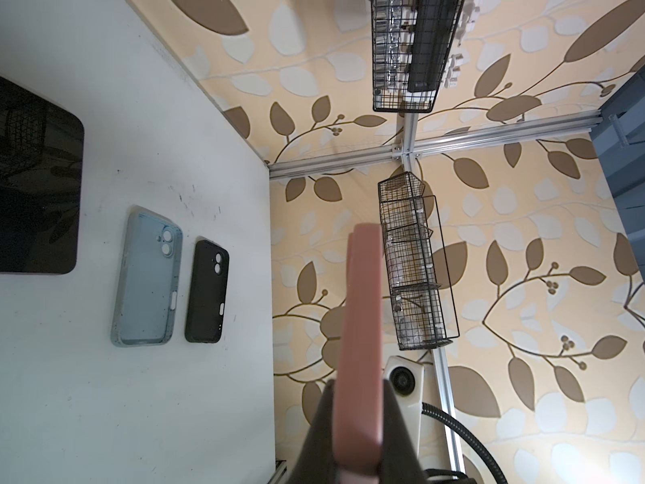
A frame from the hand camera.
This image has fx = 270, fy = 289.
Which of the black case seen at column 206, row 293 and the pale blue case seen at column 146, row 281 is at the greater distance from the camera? the black case
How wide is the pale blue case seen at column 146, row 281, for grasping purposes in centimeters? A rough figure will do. 7 cm
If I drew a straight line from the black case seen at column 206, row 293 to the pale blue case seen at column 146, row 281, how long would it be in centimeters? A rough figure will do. 11 cm
